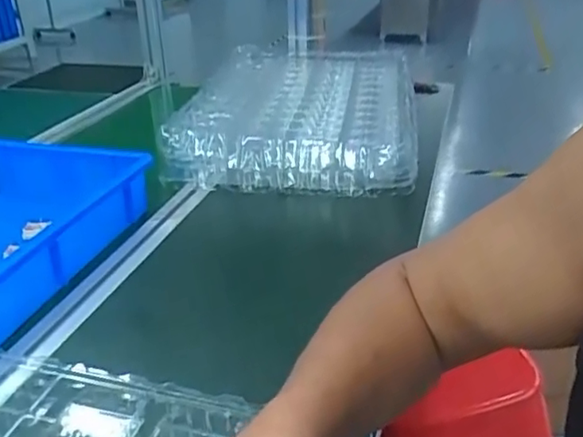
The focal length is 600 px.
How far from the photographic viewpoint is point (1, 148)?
83.5 cm

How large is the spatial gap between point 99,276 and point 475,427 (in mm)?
556

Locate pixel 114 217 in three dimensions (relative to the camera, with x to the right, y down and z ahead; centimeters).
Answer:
(-21.1, -0.1, 72.0)

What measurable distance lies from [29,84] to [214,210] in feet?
2.605

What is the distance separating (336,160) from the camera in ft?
2.600

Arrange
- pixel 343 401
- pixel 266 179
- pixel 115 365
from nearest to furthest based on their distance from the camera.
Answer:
1. pixel 343 401
2. pixel 115 365
3. pixel 266 179

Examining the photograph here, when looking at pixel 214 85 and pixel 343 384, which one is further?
pixel 214 85

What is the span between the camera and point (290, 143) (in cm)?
81.5

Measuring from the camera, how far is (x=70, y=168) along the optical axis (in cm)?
85.5

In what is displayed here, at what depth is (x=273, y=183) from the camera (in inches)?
32.48

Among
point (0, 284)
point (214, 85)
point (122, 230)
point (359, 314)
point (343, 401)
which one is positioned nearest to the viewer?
point (343, 401)

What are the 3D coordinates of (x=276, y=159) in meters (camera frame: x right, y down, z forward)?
(-0.020, -0.080, 0.814)

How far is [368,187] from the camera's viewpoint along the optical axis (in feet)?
2.649

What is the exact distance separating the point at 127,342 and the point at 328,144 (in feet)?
1.173

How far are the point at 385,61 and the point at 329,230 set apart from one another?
526 millimetres

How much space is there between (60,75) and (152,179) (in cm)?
78.5

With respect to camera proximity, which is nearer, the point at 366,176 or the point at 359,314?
the point at 359,314

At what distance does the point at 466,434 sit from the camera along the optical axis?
2.783ft

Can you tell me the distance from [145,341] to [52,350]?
0.139 metres

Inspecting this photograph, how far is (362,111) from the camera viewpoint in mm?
988

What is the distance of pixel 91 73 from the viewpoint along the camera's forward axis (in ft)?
4.741

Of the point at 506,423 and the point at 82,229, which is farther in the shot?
the point at 506,423

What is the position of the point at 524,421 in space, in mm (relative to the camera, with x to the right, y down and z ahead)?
(330, 288, 853)
